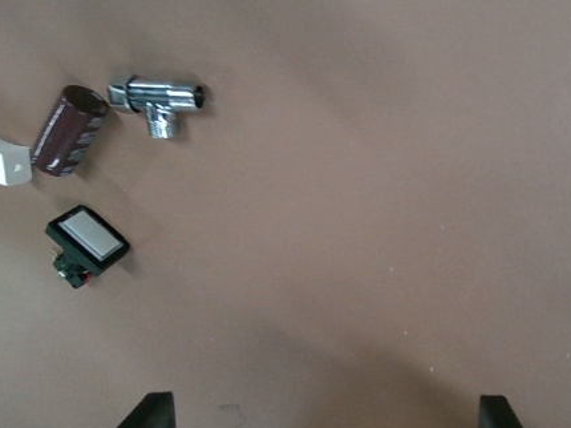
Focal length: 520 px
The range from the camera to the chrome fitting @ [157, 103] is 0.324m.
The range from the camera to the white-faced black button @ [86, 241] is 0.371m.
The range from the camera to the brown cylinder @ [68, 129] is 0.341m.
Taking its longest dimension, the brown cylinder @ [68, 129] measures about 0.067m.
